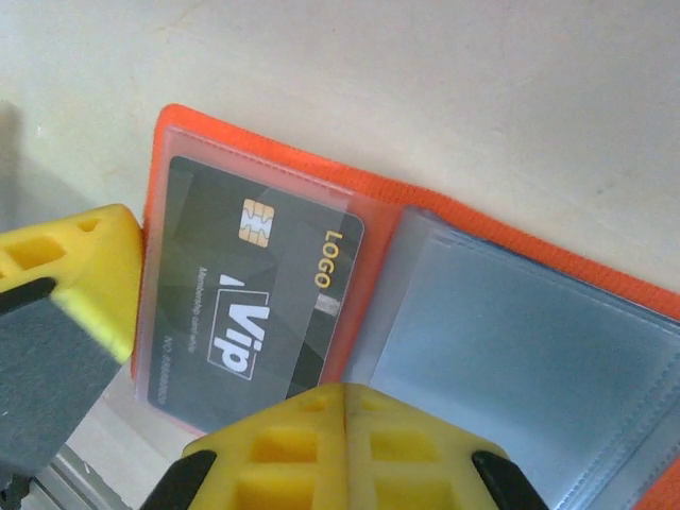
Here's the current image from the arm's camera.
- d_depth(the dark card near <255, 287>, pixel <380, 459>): 4.2cm
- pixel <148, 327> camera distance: 13.4cm
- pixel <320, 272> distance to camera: 10.8cm
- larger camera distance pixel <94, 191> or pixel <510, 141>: Pixel <94, 191>
